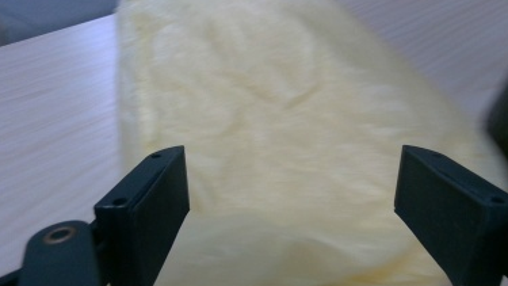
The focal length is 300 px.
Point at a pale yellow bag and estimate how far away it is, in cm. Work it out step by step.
Pixel: (289, 149)
Edges: (122, 143), (485, 143)
Apparent span = 485 - 122 = 363 px
Physical span ≈ 27.9 cm
Distance from the camera = focal length × physical span / apparent span = 300 × 27.9 / 363 = 23.1 cm
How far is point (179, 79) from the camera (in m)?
0.276
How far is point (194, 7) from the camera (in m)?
0.371
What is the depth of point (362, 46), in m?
0.309
